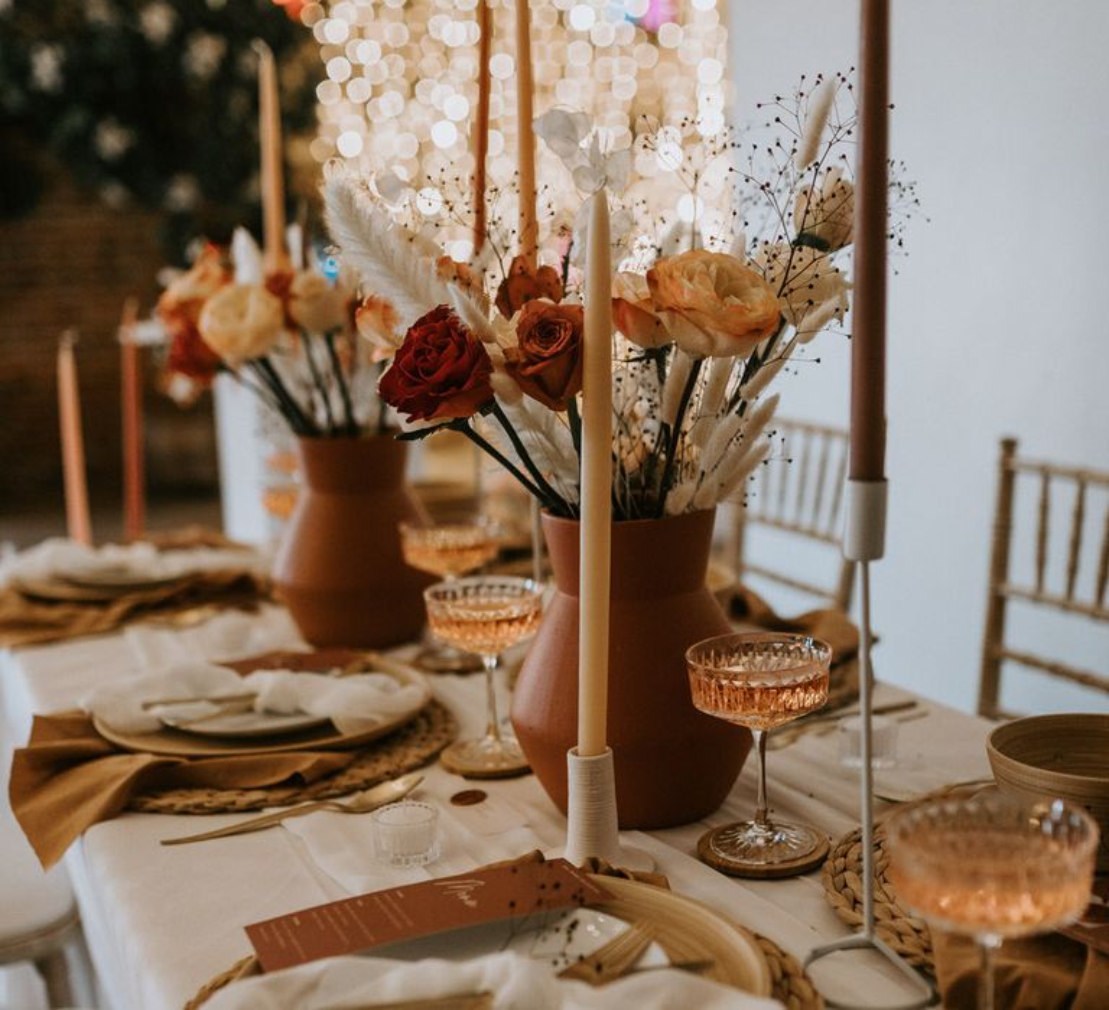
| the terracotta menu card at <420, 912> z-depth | 1118 millimetres. |
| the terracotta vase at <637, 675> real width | 145 millimetres. |
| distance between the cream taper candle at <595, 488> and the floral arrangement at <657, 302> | 119 millimetres. |
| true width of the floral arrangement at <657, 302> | 357 millimetres. |
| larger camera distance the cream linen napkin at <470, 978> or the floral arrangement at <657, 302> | The floral arrangement. |
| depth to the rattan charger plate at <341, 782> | 1400 millimetres. |
